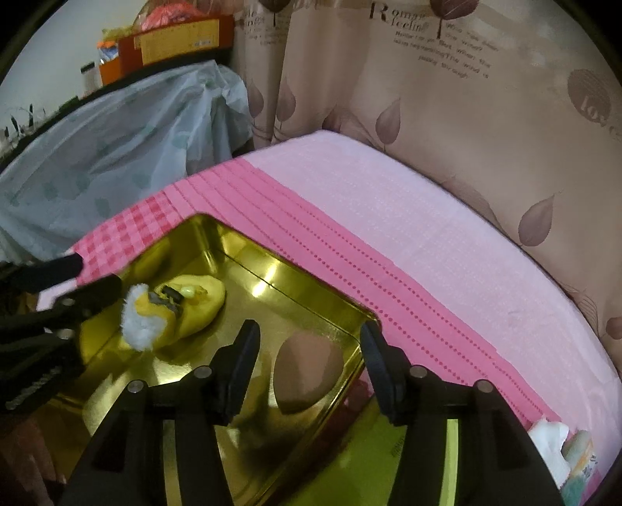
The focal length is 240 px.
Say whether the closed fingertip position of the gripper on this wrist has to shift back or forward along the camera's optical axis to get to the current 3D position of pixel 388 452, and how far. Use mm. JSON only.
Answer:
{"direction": "back", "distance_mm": 50}

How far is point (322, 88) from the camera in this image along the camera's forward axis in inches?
15.27

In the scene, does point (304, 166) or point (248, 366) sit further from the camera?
point (304, 166)

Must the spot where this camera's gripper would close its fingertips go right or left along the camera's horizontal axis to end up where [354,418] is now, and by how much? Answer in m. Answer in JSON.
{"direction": "right", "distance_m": 0.031}

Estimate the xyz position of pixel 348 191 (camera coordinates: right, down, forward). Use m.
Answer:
(0.052, -0.097, 0.308)

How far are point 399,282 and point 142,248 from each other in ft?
0.904

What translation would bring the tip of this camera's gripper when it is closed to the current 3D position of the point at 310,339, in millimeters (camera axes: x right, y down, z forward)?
(-1, 9, 9)

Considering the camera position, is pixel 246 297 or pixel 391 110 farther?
pixel 391 110

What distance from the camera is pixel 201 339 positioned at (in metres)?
0.171

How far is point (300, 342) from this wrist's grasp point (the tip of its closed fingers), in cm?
1.5

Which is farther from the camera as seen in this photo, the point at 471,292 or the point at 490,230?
the point at 490,230

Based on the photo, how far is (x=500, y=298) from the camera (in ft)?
0.704

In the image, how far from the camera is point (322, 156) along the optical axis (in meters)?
0.369

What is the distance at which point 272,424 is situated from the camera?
0.137 m

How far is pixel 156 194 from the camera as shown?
281 mm

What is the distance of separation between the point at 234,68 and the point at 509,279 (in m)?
0.869

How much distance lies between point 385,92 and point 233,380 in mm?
456

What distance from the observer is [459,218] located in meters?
0.298

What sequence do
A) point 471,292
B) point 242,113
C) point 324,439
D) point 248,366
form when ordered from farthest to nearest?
1. point 242,113
2. point 471,292
3. point 324,439
4. point 248,366

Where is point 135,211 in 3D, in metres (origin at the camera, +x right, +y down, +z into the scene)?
(-0.236, -0.071, 0.256)

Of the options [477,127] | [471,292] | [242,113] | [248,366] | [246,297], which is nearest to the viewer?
[248,366]

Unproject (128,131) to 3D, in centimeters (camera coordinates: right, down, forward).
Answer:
(-50.2, -36.7, 44.5)

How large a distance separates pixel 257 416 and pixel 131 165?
72.6 centimetres

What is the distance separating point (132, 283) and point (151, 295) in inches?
1.21

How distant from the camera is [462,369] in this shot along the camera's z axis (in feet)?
0.541

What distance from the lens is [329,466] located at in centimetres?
8.0

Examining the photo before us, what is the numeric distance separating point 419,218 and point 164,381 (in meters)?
0.329
